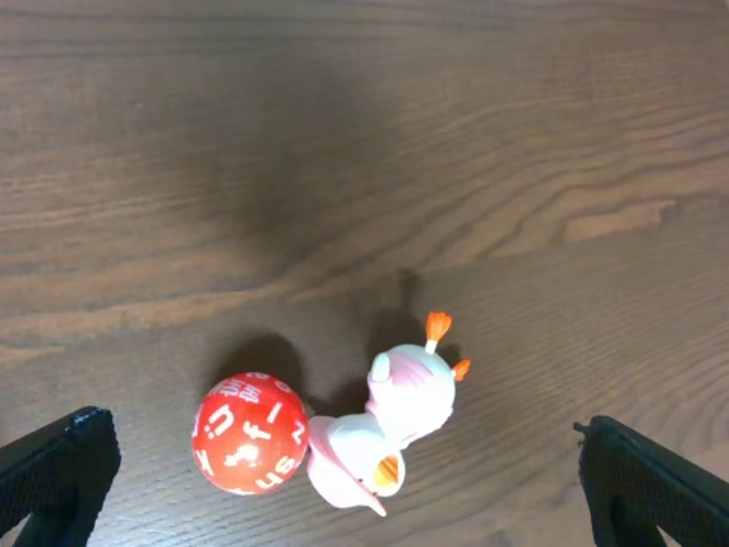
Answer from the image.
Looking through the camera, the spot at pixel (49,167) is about 0.305 m away.
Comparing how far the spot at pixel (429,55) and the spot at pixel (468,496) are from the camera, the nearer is the spot at pixel (468,496).
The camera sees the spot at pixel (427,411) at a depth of 0.287 m.
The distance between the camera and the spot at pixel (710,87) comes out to 0.479 m.
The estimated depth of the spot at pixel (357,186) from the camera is 0.360 m.
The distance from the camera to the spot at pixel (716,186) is 0.453 m.
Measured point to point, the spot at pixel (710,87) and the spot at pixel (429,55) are 0.287 m apart.
